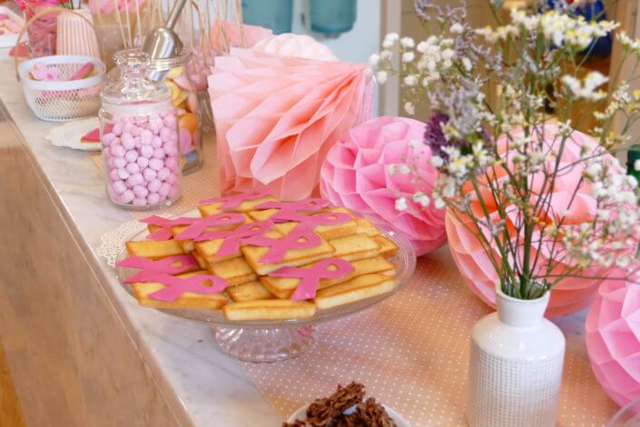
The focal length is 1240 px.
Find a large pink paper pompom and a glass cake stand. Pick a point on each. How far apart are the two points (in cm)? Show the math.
Large pink paper pompom: at (560, 197), depth ≈ 123.3 cm
Glass cake stand: at (288, 330), depth ≈ 132.9 cm
Gap across the image ≈ 30.8 cm
Depth gap = 132.9 - 123.3 = 9.6 cm
Distance = √(gap across the image² + depth gap²) = √(30.8² + 9.6²) = 32.3 cm
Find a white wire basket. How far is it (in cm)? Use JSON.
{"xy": [64, 89], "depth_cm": 203.9}
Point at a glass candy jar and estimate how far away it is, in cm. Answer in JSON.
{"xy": [139, 138], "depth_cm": 163.5}
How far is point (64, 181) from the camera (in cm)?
179.1
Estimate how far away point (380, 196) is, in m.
1.456
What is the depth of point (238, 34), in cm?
195.6
